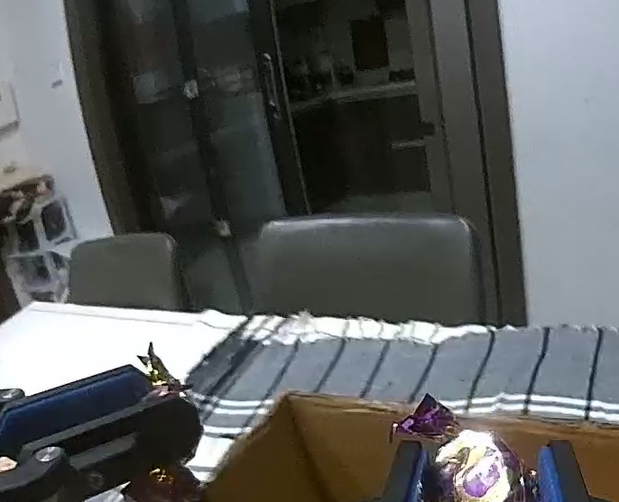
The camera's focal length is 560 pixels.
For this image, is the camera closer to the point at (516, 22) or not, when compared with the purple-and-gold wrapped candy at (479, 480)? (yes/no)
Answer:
no
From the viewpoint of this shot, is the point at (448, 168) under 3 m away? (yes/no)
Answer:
yes
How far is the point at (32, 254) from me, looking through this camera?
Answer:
217.1 cm
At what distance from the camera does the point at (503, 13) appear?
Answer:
116.1 cm
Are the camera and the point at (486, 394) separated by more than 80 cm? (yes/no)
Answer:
no
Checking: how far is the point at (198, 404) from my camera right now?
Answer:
64.1 cm
